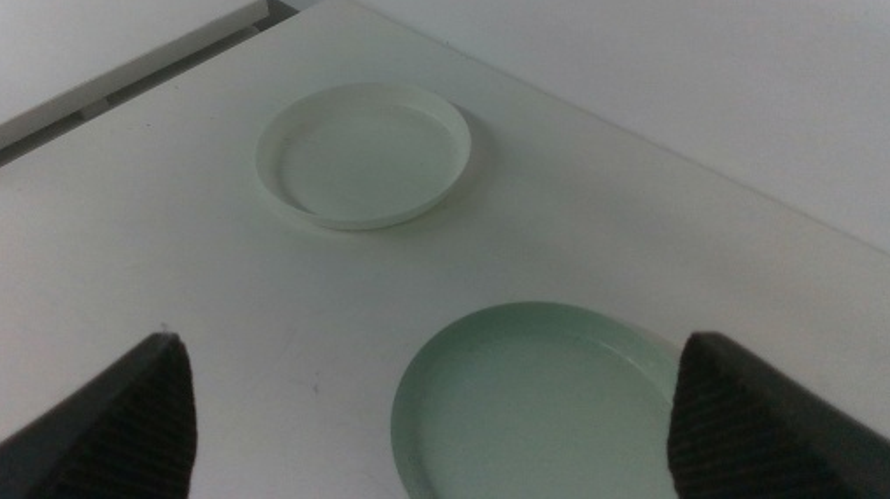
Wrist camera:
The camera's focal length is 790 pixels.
- Find which of the green bowl @ x=550, y=394 and the white bowl @ x=363, y=154 lies farther from the camera.
- The white bowl is farther.
- Edge to edge, how wide is the white bowl @ x=363, y=154?
- I'd put it at 7.2 in.
- Q: distance between the white bowl @ x=363, y=154 and the green bowl @ x=550, y=394?
- roughly 10.7 in
